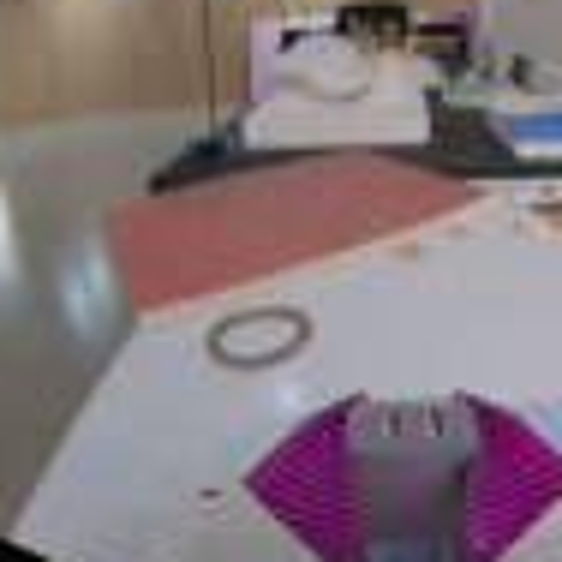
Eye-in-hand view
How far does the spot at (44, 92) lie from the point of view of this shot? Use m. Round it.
Maybe 5.75m.

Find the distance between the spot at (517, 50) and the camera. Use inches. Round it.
Approximately 122in.

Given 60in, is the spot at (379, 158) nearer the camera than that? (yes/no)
yes

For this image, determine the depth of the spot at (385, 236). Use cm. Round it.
It's about 46cm away.

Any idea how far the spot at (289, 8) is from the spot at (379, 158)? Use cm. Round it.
Roughly 507cm in a straight line.

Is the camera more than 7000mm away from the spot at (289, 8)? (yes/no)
no

